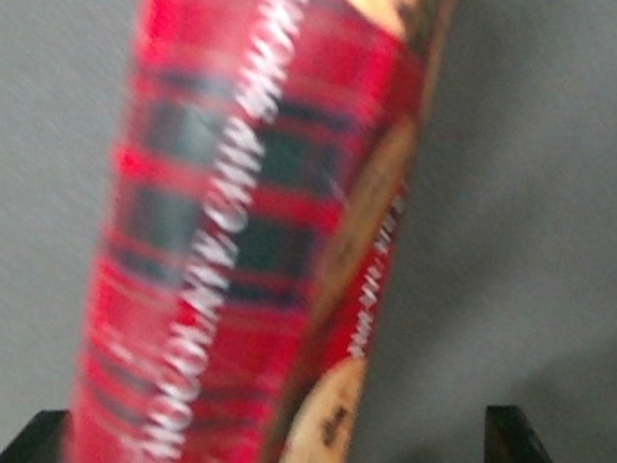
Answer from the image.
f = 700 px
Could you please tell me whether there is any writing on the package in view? Yes, there is pale lettering on the package.
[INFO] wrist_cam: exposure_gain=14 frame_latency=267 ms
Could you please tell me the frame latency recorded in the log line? The recorded frame latency is 267 ms.
When you look at this picture and think about how far things are from the camera, which would you say is nearer, pixel (471, 239) or pixel (104, 436)? Pixel (104, 436)
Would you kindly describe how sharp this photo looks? The photo looks rather blurry, so the lettering on the package is hard to read.
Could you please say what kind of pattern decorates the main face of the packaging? It has a tartan-style plaid pattern in red with dark bands.
Which one is closer up, pixel (174, 254) or pixel (6, 190)? Pixel (174, 254)
